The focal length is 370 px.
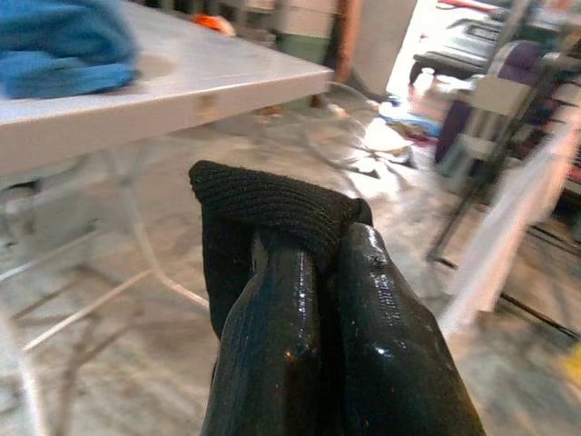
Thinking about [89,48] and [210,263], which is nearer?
[210,263]

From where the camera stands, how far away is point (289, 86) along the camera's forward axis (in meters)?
0.587

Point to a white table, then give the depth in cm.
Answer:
(182, 83), 42.9 cm

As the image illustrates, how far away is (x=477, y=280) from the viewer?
1.005 m

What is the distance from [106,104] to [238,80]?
209mm

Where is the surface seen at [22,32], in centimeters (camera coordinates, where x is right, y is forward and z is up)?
(-23.0, 31.3, 16.0)

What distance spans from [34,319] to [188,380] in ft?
1.330

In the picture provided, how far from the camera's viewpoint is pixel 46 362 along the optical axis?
83.2 centimetres

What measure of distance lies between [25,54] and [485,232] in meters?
0.961

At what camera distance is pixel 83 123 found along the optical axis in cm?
31.3

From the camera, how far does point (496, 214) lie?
910 millimetres

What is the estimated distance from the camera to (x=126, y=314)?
0.968 meters

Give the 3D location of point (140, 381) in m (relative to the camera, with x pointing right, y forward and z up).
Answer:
(-0.353, 0.850, -0.370)

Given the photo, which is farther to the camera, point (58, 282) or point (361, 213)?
point (58, 282)

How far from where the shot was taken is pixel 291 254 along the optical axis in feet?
0.250

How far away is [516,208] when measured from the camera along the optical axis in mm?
906

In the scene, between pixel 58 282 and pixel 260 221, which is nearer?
pixel 260 221

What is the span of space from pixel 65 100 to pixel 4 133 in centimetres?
6.1
